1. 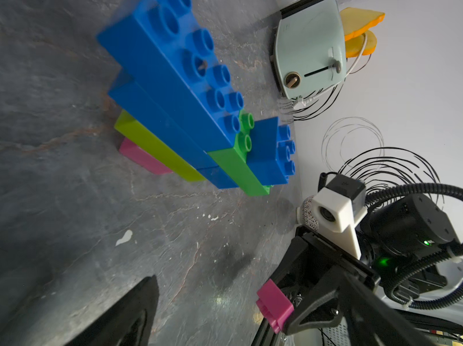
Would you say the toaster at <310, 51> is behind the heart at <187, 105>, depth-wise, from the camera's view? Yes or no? yes
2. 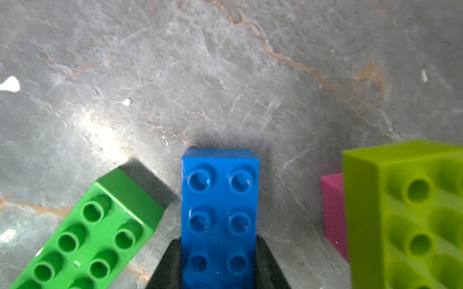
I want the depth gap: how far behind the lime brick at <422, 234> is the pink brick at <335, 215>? roughly 32 mm
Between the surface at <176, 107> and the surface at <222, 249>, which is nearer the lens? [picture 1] the surface at <176, 107>
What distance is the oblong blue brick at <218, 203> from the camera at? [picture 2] roughly 84 mm
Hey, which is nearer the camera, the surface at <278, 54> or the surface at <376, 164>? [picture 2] the surface at <376, 164>
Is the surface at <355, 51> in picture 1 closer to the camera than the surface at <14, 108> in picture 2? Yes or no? no
